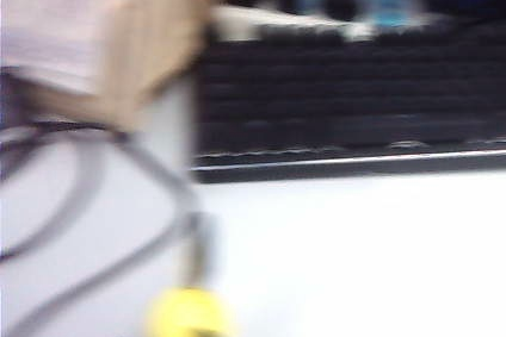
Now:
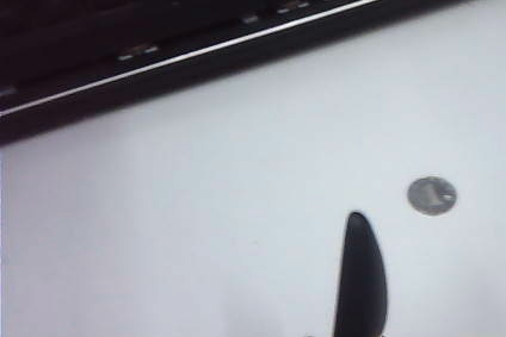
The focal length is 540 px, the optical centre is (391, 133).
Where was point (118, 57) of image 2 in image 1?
[396, 144]
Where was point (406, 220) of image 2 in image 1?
out of view
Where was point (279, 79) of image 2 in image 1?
[488, 185]
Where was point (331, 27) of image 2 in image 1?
out of view
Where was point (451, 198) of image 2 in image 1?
out of view
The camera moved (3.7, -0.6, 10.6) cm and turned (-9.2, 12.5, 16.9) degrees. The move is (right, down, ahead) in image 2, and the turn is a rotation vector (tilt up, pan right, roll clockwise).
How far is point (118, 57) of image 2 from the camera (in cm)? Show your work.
Same point in image 1: (396, 144)
Lens distortion: small
Corrected for the turn = (396, 144) rotated by (9.2, -12.5, -16.9) degrees = (268, 73)
Shift in x = 268 - 118 = 150 px
Pixels from centre = 268 - 391 = -123 px
Depth = (focal length * move right - pixels from centre * move ahead) / shift = (540 * 3.7 - (-123) * 10.6) / 150 = (1998 - (-1303.8)) / 150 = 3301.8 / 150 = 22.0 cm
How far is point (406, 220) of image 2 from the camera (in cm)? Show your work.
Same point in image 1: out of view, so can't triangulate
Depth by eye ≈ 19.9 cm
